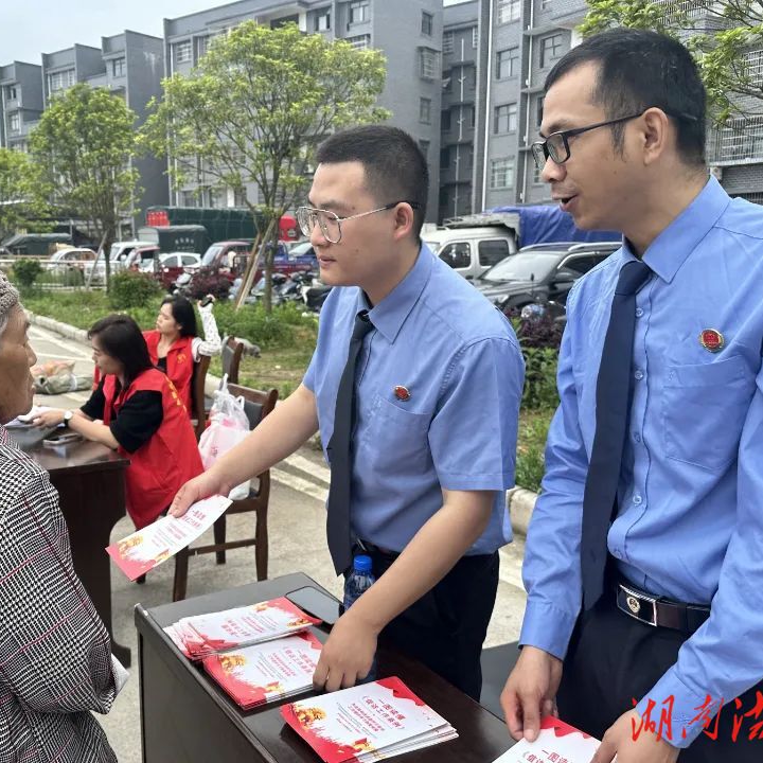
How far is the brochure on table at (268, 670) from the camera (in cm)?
145.6
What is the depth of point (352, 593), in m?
1.64
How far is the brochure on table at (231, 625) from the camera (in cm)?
161.1
